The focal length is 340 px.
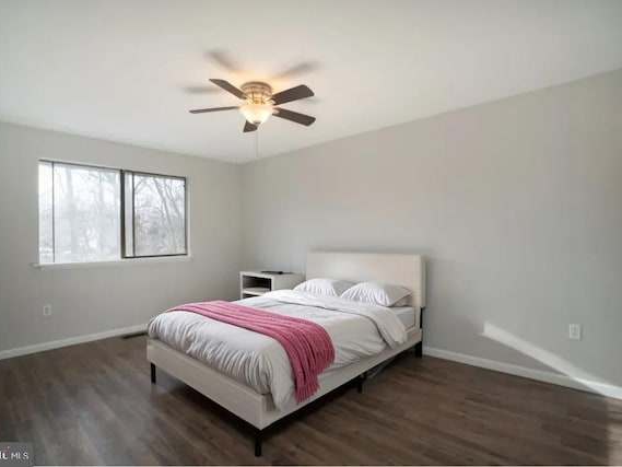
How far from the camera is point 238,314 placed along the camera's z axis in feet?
8.99

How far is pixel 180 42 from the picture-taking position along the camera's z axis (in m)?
2.11

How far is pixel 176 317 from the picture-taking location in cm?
277

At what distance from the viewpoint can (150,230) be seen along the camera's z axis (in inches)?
183

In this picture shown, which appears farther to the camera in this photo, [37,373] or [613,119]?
[37,373]

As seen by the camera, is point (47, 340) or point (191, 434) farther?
point (47, 340)

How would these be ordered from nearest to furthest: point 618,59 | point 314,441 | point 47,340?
point 314,441
point 618,59
point 47,340

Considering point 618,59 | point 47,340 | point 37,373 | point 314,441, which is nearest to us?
point 314,441

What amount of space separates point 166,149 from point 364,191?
279 centimetres

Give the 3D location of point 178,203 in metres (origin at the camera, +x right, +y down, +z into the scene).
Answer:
(-1.97, -0.44, 4.95)

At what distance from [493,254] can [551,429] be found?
4.72 ft

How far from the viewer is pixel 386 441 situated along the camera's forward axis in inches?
81.1

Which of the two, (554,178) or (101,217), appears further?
(101,217)

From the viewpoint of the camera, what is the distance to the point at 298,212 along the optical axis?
4807mm

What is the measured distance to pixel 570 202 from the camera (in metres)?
2.76

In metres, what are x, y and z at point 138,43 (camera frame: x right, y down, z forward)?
(-1.09, -1.20, 2.11)

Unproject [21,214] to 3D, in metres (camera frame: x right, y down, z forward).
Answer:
(-3.10, -0.20, 3.55)

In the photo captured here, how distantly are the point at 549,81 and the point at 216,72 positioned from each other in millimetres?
2658

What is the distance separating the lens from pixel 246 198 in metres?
5.61

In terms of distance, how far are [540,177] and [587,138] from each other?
1.37ft

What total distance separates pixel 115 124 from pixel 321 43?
8.50 feet

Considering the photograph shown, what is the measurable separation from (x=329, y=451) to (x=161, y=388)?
157 cm

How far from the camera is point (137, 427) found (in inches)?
86.6
